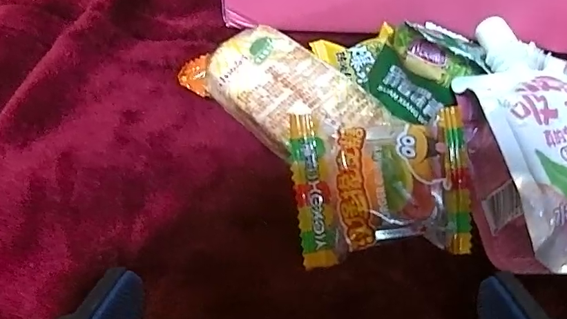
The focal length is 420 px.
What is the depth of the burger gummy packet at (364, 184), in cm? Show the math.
Actual size ≈ 5.5 cm
Endpoints: (295, 191), (468, 174)
Size in pixels = √((468 - 295)² + (191 - 174)²) = 174 px
Depth = focal length · actual size / size in pixels = 420 · 5.5 / 174 = 13.3 cm
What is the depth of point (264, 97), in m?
0.166
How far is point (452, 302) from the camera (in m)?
0.120
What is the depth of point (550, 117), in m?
0.124
